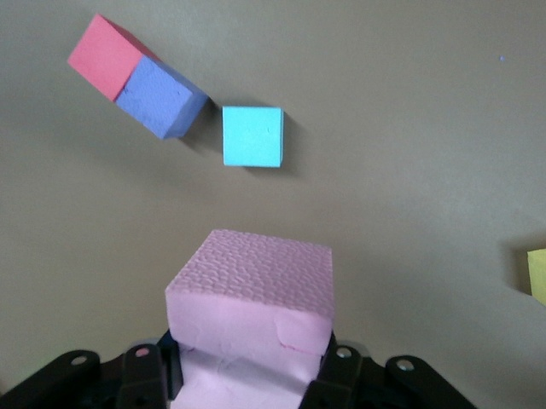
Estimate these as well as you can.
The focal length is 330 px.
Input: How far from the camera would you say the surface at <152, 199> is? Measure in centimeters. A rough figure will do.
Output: The depth is 43 centimeters.
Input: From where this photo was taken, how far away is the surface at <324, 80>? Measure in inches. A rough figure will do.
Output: Somewhere near 15 inches.
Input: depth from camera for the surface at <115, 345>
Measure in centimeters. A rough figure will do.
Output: The surface at <115, 345> sits about 49 centimeters away.
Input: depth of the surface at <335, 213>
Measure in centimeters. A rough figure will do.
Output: 41 centimeters or so.
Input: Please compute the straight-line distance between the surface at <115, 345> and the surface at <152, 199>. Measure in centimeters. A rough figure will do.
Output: 24 centimeters
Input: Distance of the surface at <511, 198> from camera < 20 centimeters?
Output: No.
